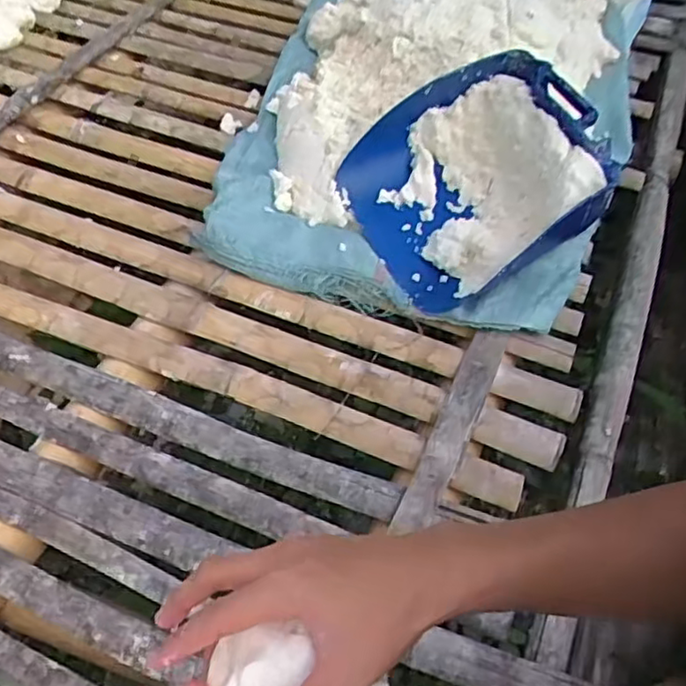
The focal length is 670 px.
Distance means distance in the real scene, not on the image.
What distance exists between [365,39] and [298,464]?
693mm

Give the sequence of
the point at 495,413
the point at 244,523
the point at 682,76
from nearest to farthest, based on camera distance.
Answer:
1. the point at 244,523
2. the point at 495,413
3. the point at 682,76

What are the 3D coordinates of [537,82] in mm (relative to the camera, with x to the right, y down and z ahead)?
(260, -348, 900)

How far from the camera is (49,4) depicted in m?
1.26

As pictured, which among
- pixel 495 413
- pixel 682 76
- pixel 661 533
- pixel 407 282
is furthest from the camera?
pixel 682 76

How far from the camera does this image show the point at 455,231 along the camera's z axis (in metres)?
0.91

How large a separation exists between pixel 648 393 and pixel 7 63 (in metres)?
1.45

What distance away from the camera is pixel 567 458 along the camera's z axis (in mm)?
783

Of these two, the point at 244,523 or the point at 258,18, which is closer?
the point at 244,523

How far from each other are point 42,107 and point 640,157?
95.5cm

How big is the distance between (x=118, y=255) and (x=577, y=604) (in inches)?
29.48

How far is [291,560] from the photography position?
0.39m

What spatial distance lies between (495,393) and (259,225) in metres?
0.40

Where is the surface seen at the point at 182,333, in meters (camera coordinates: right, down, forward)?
(-0.208, -0.012, 0.875)

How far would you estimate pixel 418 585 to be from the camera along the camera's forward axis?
374 millimetres

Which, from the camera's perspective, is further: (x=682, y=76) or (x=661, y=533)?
(x=682, y=76)

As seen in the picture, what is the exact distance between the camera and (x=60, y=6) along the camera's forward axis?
1269 millimetres

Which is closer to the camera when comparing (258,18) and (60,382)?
(60,382)

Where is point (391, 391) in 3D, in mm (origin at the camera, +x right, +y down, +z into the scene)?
(59, 59, 828)

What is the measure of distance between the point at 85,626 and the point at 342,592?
428mm

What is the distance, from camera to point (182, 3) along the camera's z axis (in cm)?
129.4

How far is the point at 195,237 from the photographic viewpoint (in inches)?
36.49

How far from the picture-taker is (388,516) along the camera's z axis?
75.0 cm
